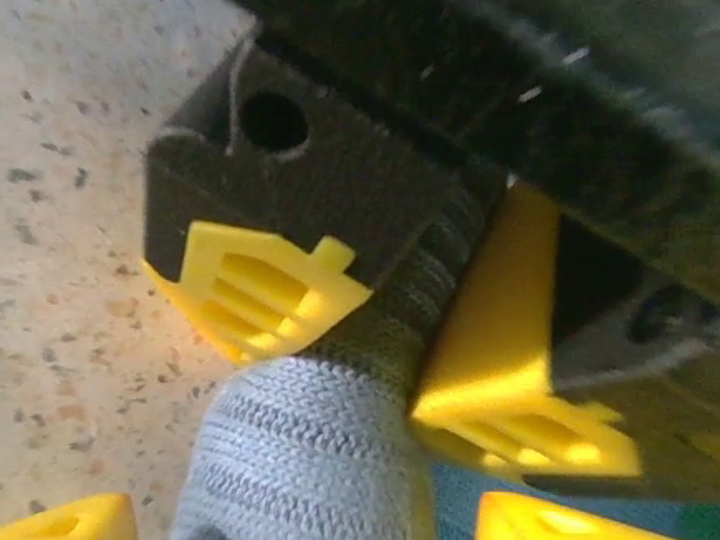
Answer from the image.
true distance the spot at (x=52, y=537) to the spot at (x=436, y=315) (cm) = 6.0
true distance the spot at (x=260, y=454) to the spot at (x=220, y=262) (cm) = 3.4
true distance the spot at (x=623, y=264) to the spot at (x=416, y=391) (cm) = 4.0
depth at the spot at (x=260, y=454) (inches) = 3.6
